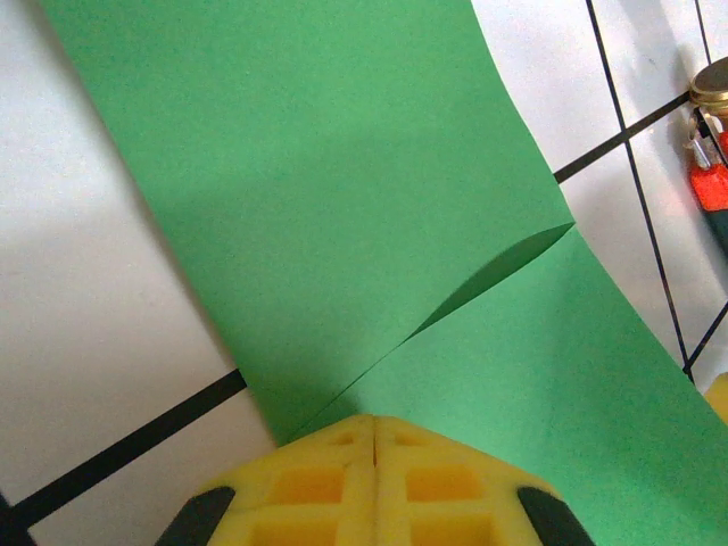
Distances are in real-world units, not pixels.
range pixel 189,504 to pixel 511,173	111 mm.
pixel 413,167 depth (from camera)	106 mm.
pixel 189,504 camera depth	60 mm.
sensor-to-pixel 511,173 distance	127 mm.
camera depth of pixel 545,122	137 mm.
dist pixel 720,400 to pixel 231,297	136 mm.
camera depth of pixel 231,297	81 mm.
camera proximity pixel 720,400 vs pixel 274,388	Pixel 274,388.
